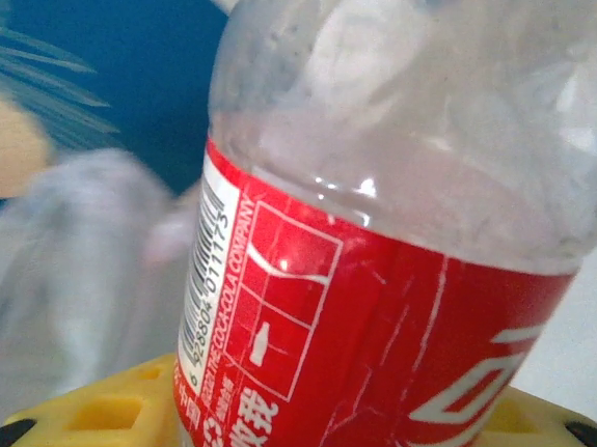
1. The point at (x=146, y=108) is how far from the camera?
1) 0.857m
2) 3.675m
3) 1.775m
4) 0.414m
4) 0.414m
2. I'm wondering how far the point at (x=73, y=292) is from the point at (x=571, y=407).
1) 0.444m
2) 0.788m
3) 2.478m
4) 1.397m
1) 0.444m
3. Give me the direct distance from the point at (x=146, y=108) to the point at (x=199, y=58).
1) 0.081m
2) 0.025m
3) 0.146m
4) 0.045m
1) 0.081m
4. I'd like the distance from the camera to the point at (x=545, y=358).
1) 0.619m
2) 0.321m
2) 0.321m
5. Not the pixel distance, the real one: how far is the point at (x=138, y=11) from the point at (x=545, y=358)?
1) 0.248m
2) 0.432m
2) 0.432m
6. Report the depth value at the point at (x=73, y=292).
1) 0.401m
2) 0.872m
1) 0.401m
